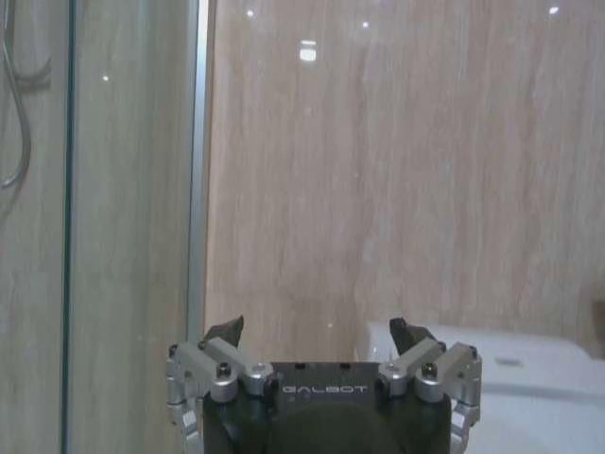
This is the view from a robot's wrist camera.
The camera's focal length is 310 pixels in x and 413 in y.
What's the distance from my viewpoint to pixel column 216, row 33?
28.0 inches
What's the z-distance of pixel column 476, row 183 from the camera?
28.2 inches
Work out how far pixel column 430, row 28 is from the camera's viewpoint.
27.6 inches
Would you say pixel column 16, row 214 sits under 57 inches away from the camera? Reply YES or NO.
YES
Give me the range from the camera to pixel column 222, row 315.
29.1 inches
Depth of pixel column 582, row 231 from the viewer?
28.3 inches
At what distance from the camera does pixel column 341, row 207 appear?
28.5 inches
